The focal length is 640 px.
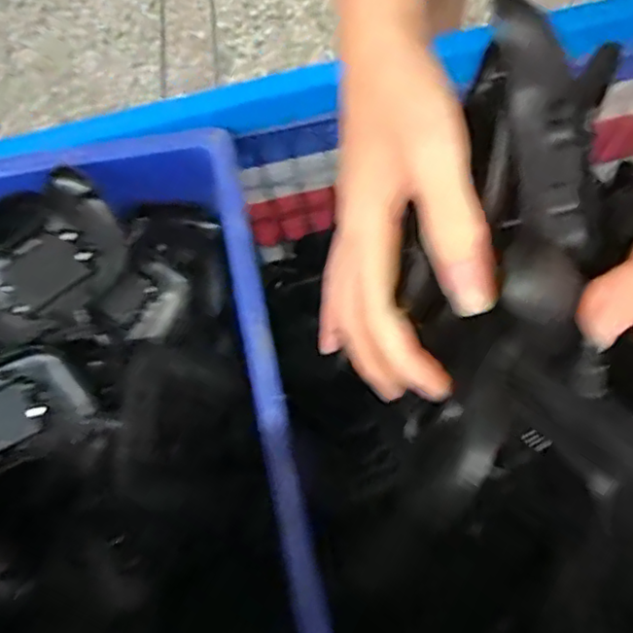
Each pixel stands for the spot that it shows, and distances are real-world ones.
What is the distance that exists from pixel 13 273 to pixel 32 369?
0.070 meters

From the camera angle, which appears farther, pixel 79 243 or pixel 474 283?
pixel 79 243

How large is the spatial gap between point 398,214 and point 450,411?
0.263ft

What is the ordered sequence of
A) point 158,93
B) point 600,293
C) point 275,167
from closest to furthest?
point 600,293 < point 275,167 < point 158,93

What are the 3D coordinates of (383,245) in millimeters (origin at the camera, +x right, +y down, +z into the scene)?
(26, -28, 247)

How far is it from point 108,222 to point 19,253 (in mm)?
62

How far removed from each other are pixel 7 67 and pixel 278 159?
2.505 ft

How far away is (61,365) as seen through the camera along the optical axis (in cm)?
42.7

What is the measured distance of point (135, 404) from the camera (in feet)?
1.305

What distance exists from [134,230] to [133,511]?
0.627 feet

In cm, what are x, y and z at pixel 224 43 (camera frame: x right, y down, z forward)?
(-15.4, -45.7, 104.3)

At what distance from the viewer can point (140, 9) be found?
1082 mm

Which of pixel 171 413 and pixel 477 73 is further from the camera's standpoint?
pixel 171 413

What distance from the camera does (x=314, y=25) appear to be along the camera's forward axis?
40.90 inches

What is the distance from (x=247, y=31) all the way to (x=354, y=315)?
917 millimetres

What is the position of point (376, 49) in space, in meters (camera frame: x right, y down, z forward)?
(0.023, -0.101, 0.233)

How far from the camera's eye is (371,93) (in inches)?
9.35

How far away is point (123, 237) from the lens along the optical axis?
455mm

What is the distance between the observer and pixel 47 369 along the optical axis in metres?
0.425

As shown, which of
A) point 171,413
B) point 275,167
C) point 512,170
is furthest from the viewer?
point 275,167

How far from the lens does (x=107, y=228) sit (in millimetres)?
452

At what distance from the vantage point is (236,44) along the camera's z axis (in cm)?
103.7
